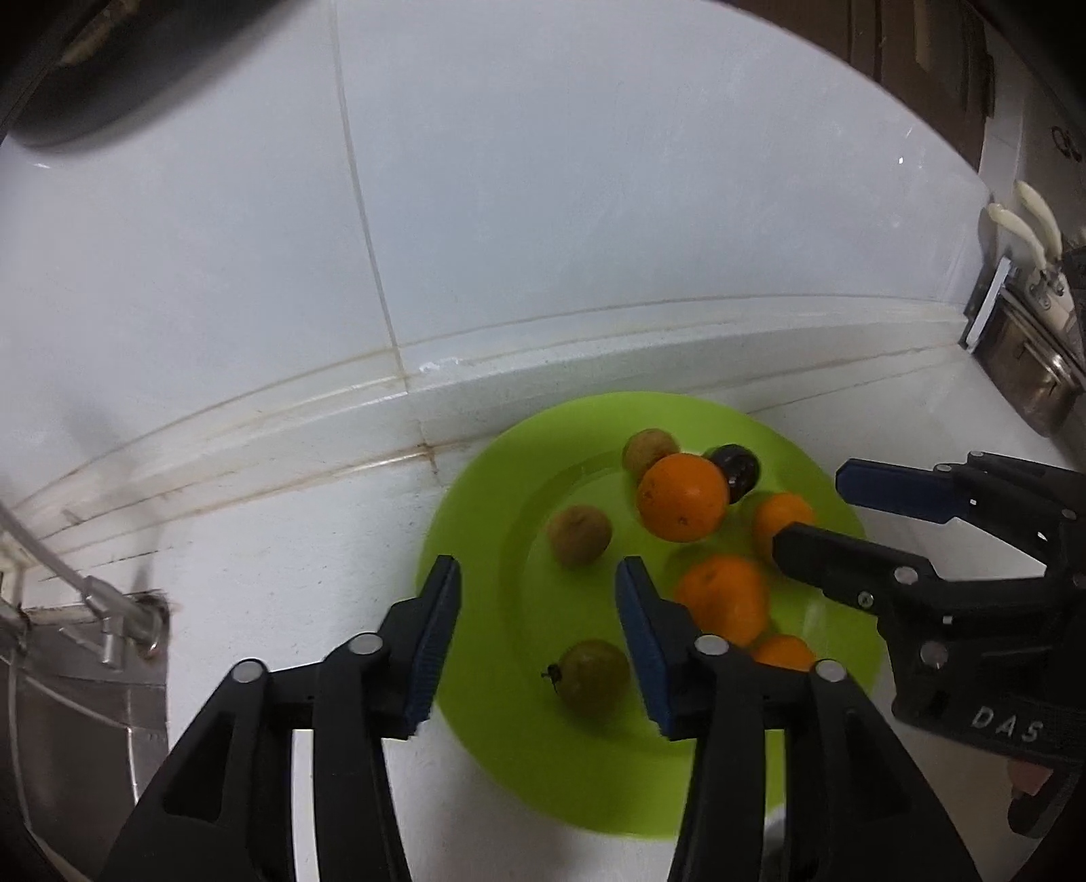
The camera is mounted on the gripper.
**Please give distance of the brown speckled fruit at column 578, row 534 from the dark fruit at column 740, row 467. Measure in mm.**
86 mm

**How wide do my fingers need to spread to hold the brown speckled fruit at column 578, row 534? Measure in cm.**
2.7 cm

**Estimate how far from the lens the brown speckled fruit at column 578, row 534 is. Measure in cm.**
17.3 cm

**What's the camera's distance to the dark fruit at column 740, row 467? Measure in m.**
0.183 m

